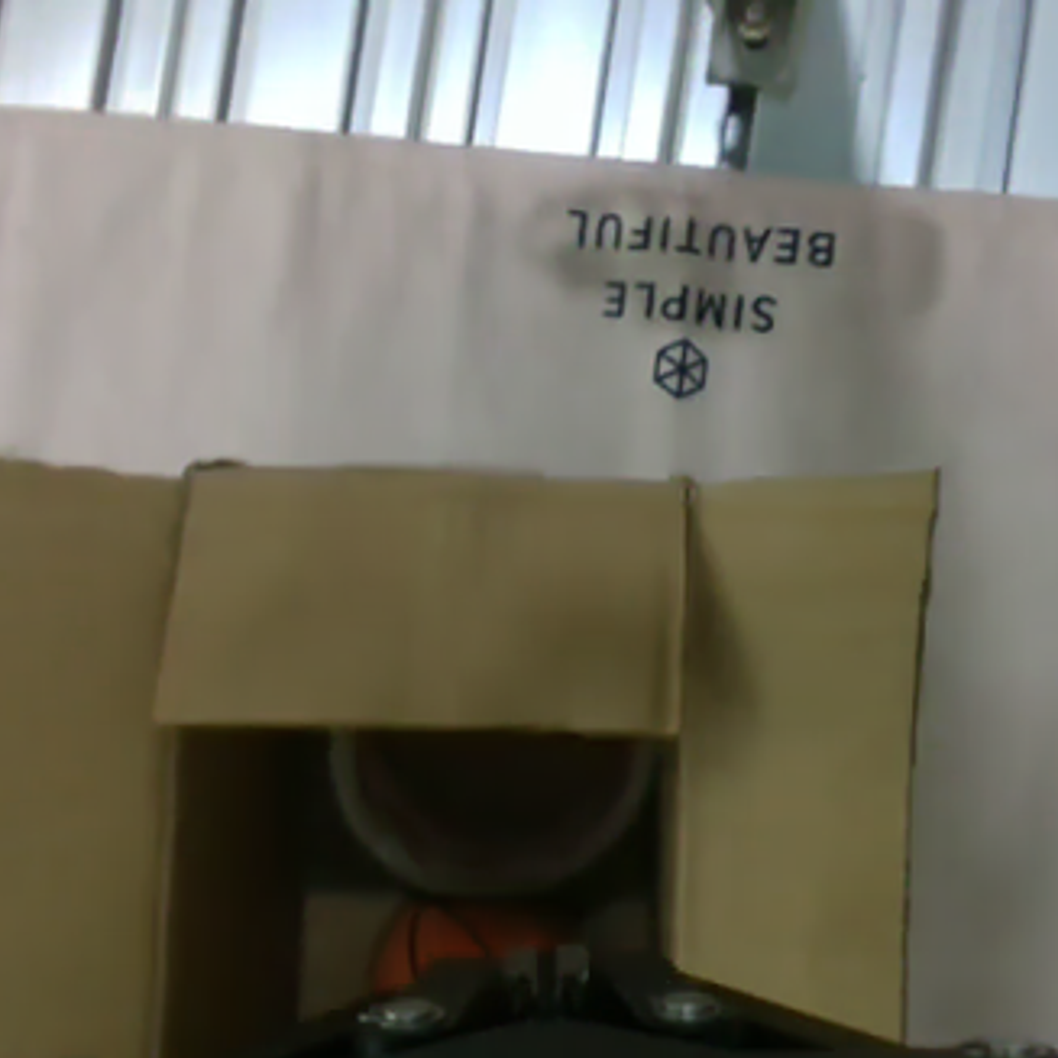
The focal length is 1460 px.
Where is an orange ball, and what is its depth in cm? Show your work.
Pixel: (438, 933)
Edge pixels: (375, 956), (537, 910)
Size in pixels = √((537 - 375)² + (956 - 910)²) = 168 px
Actual size ≈ 4.5 cm
Depth = focal length × actual size / size in pixels = 1460 × 4.5 / 168 = 39.1 cm
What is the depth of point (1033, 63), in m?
0.452
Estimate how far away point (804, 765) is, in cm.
27.8
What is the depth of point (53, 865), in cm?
28.4
